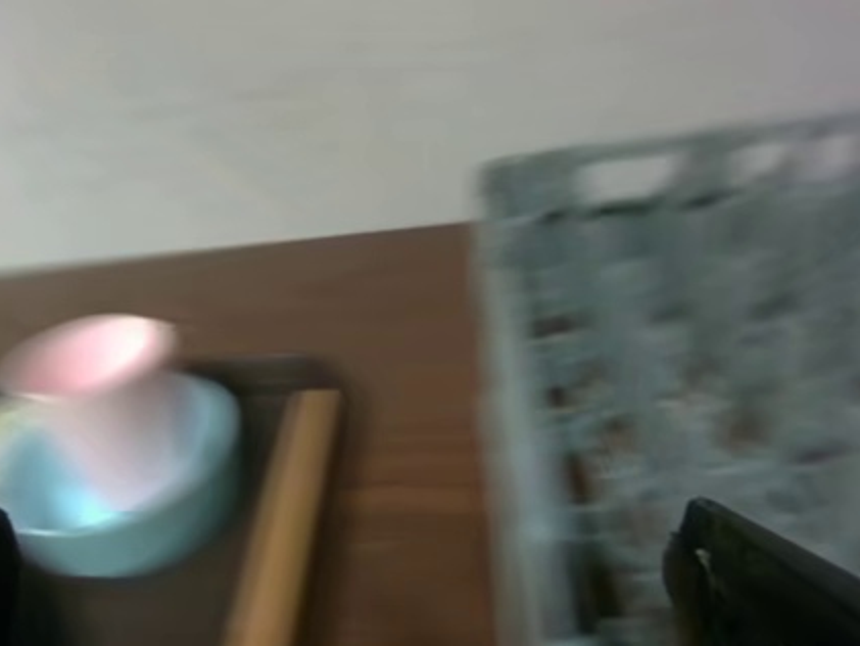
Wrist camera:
Prompt: How far left or right should I steer the arm to line up with the rack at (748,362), in millimeters? A rough figure will do. Positive means right.
Response: 222

Prompt: To center the gripper on the chopsticks, go left or right?
Response: left

Prompt: Where's the pink cup relative to the claw, left or right?
Response: left

Prompt: What advance is still needed to bring the fingertips level with the pink cup, in millimeters? A rough figure will do.
Response: 184

